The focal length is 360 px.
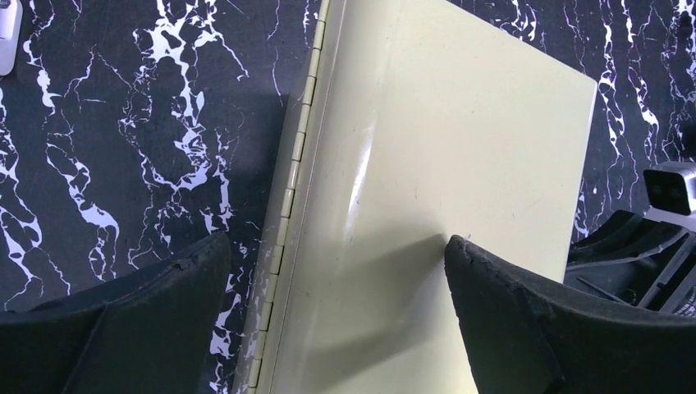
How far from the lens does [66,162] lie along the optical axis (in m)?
0.280

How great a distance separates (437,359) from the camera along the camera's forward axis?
0.502 ft

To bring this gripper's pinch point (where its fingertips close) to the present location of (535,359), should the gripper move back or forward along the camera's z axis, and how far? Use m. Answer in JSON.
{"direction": "back", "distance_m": 0.067}

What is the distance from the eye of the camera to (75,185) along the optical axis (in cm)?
28.2

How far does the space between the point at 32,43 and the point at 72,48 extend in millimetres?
27

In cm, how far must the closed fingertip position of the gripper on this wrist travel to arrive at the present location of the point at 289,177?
3.4

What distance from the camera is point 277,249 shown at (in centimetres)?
15.3

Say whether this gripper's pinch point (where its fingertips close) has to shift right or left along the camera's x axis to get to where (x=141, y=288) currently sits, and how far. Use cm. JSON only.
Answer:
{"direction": "left", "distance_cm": 4.6}

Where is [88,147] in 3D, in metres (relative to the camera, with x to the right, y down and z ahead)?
(-0.205, -0.043, 0.283)

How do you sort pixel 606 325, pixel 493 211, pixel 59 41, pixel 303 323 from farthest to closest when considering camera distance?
pixel 59 41 > pixel 493 211 > pixel 303 323 > pixel 606 325

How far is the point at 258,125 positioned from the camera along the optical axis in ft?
1.037

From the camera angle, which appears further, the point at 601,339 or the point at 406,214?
the point at 406,214

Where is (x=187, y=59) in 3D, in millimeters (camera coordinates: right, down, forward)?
(-131, -120, 300)

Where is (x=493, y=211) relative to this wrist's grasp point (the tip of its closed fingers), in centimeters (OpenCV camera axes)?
(7.1, -1.3, 1.1)

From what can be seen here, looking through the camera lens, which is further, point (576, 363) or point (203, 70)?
point (203, 70)

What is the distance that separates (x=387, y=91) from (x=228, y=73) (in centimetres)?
21.9

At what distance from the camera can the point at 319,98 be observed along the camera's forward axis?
0.483ft

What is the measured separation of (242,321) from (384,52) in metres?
0.269

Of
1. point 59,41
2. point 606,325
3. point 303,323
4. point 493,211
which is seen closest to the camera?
point 606,325

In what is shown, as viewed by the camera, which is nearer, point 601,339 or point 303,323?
point 601,339

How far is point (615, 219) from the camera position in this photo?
334 millimetres

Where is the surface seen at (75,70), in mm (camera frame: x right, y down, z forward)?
(-212, -104, 279)

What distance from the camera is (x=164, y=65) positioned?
0.969 ft

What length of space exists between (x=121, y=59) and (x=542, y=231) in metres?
0.329

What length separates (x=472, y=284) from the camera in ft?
0.396

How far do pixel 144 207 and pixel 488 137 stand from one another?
271mm

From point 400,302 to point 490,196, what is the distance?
63 millimetres
